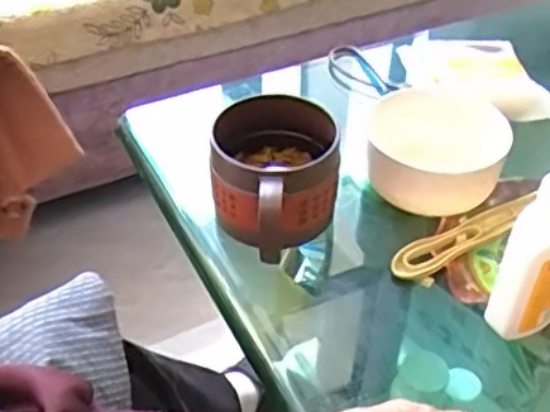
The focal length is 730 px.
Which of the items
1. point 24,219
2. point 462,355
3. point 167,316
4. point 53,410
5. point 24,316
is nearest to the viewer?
point 53,410

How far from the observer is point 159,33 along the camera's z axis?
40.71 inches

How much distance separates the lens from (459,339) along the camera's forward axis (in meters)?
0.78

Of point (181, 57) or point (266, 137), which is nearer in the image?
point (266, 137)

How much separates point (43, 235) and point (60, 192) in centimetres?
8.7

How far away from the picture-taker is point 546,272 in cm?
43.9

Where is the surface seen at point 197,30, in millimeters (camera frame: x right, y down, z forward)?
(-113, -256, 1062)

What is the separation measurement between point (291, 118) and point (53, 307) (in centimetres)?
22.7

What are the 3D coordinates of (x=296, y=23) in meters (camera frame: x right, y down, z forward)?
(0.033, -0.284, 1.132)

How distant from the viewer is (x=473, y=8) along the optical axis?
4.195 ft

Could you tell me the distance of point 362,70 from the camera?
763mm

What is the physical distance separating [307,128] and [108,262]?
26.35 inches

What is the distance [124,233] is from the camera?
1.20 m

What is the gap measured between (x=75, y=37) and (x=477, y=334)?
2.079 ft

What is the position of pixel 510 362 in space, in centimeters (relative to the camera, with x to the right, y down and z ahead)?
(24.2, 16.1, 75.1)

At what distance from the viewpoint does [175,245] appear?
1.17 m

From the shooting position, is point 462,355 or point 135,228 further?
point 135,228

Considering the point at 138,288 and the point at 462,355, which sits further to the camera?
the point at 138,288

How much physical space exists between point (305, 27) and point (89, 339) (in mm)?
755

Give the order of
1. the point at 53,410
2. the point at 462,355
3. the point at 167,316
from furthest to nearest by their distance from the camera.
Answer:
the point at 167,316, the point at 462,355, the point at 53,410

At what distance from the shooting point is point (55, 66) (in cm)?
98.2

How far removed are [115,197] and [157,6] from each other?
35.0 centimetres

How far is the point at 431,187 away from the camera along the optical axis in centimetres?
55.6
